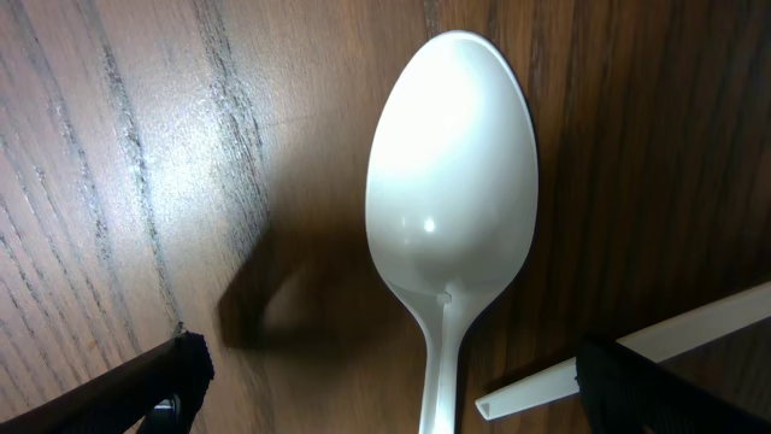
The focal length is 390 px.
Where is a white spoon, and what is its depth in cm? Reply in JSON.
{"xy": [453, 160], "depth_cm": 8.4}
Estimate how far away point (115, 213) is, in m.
0.090
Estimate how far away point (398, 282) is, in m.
0.096
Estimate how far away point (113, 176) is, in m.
0.087
